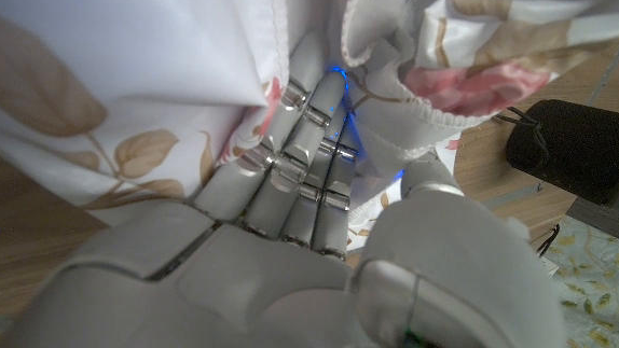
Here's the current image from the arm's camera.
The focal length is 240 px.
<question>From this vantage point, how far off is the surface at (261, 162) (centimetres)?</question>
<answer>9.6 centimetres.</answer>
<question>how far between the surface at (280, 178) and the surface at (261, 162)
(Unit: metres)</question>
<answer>0.010 metres.</answer>
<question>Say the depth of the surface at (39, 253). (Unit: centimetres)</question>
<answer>12.7 centimetres.</answer>
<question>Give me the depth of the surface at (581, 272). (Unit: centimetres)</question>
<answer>44.4 centimetres.</answer>
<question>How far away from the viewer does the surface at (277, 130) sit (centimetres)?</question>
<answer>9.9 centimetres.</answer>
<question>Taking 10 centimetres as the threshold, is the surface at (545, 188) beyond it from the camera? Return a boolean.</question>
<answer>True</answer>
